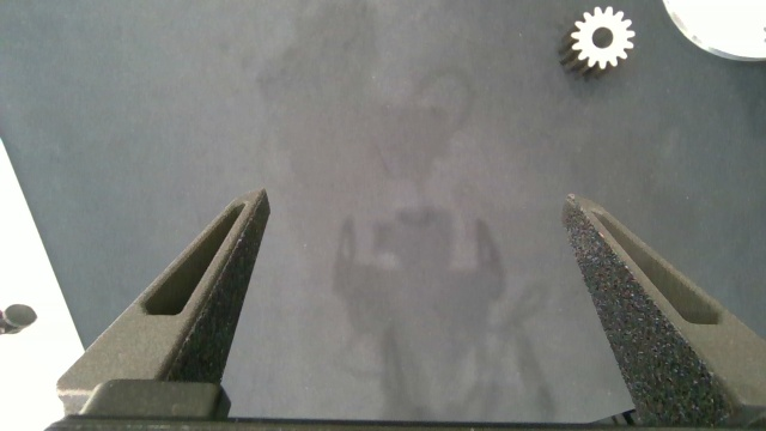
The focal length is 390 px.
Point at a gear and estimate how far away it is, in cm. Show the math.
Pixel: (596, 41)
Endpoints: (575, 22), (617, 63)
Span in the image = sqrt((617 - 575)**2 + (63 - 22)**2) = 59 px
Real span ~ 4.1 cm
Distance = focal length * real span / span in the image = 390 * 4.1 / 59 = 27.1 cm
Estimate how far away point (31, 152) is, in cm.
32.3
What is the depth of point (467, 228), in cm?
30.5
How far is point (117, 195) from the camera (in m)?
0.320
